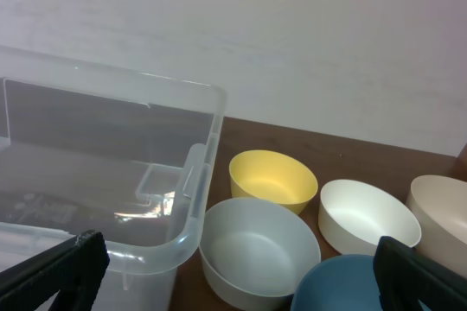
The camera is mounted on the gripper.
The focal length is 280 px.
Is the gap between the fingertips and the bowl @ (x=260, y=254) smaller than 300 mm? Yes
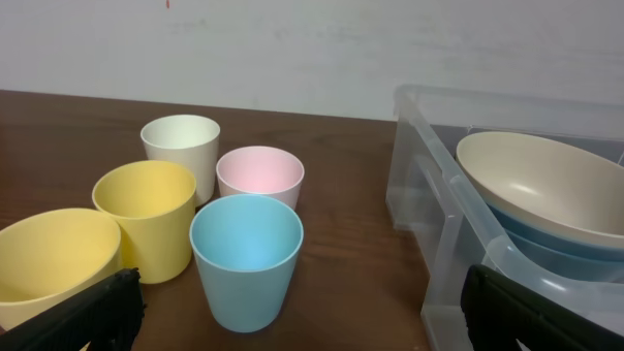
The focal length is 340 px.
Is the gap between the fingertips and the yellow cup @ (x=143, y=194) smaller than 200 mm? No
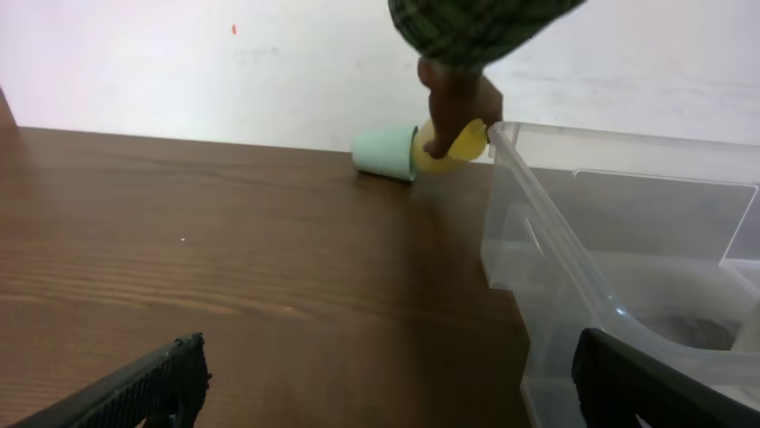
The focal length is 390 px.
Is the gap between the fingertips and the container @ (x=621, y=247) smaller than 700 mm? Yes
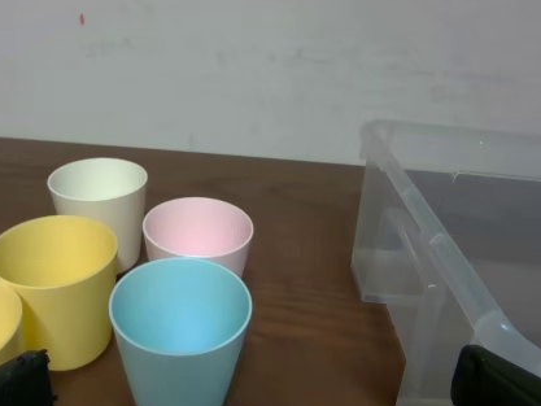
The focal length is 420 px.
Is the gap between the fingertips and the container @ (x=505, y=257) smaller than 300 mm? No
